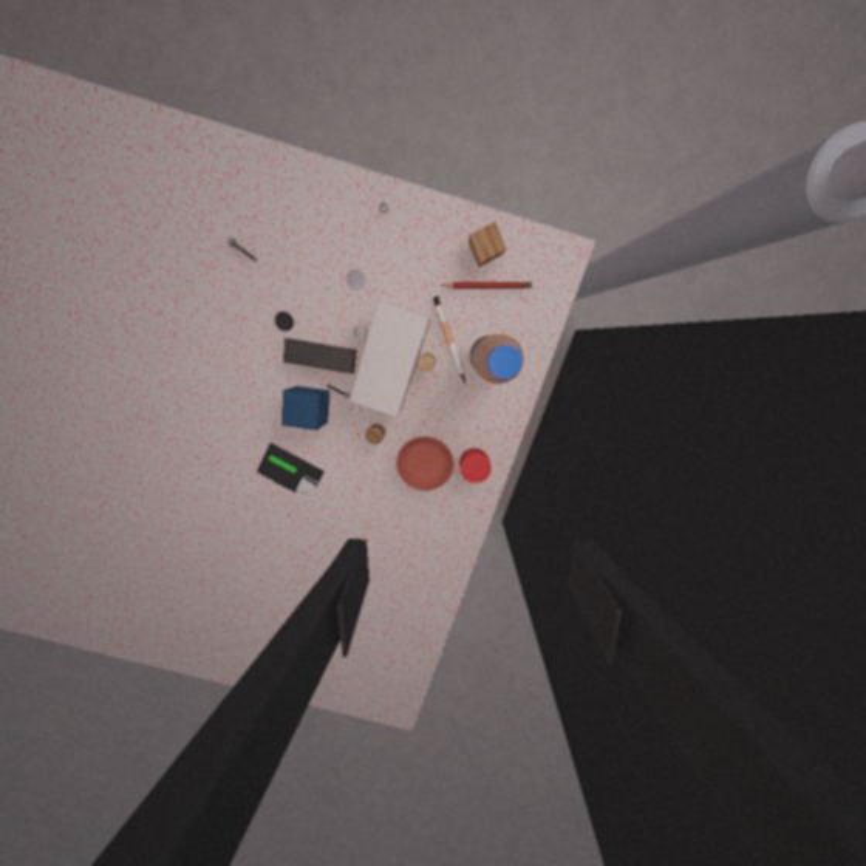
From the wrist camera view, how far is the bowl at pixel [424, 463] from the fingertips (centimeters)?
It measures 33.6 centimeters.
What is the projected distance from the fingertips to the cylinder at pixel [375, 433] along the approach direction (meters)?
Roughly 0.306 meters ahead of the tips.
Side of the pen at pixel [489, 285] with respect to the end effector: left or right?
Right, judging by the image.
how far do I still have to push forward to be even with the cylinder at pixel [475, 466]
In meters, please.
0.297 meters forward.
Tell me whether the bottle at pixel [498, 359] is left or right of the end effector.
Right, as far as I can tell.
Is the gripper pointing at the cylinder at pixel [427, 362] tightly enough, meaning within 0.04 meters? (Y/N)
N
